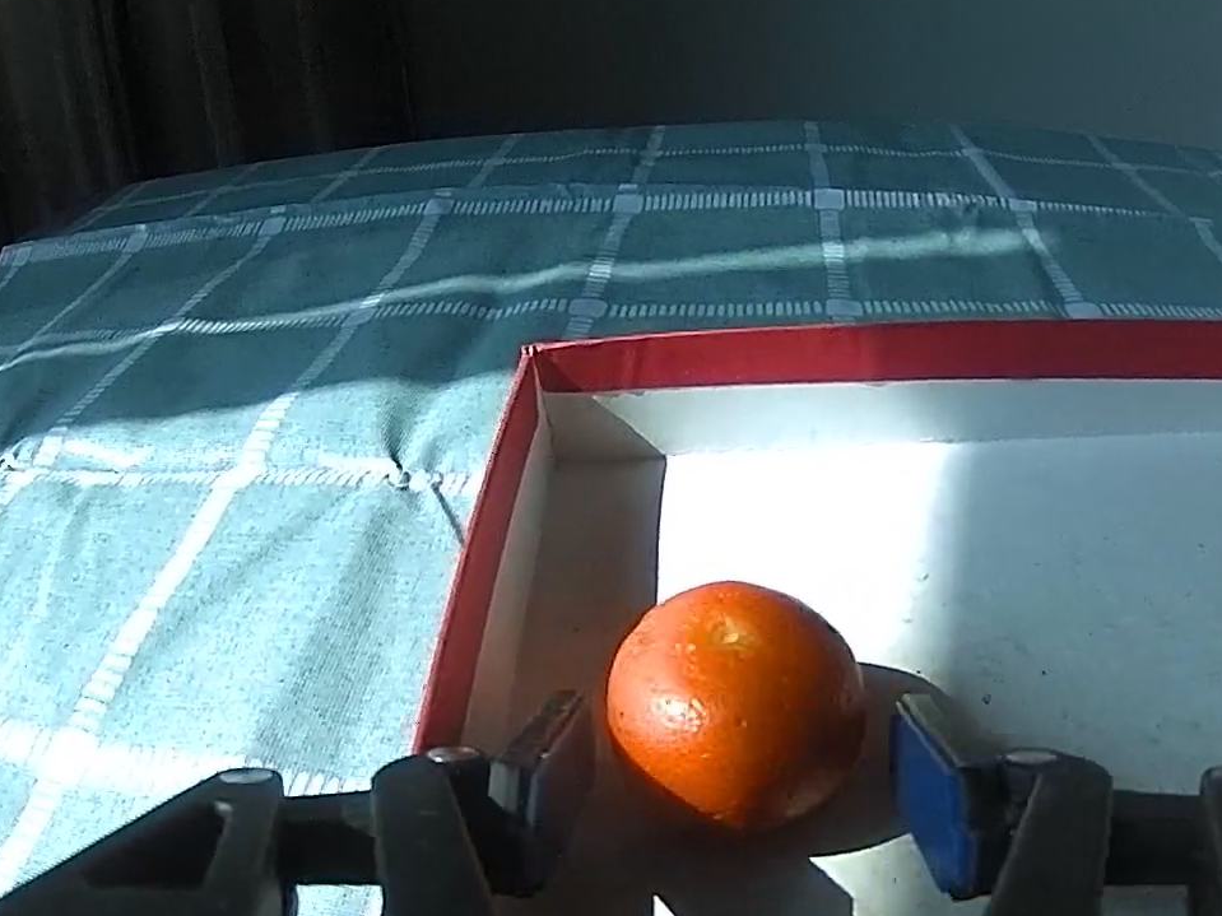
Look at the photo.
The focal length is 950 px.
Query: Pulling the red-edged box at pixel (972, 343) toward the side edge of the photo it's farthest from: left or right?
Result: left
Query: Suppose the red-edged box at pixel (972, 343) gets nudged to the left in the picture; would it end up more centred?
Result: yes
